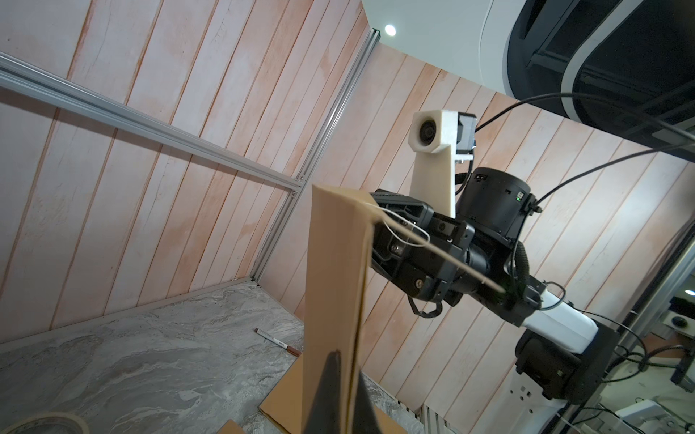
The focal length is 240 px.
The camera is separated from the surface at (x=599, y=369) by 363mm.
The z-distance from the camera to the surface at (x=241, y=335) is 626mm.
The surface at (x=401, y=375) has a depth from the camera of 807mm.
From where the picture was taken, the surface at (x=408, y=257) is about 198mm away.
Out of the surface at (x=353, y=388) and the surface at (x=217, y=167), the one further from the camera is the surface at (x=217, y=167).
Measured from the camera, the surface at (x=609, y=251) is 669mm away.
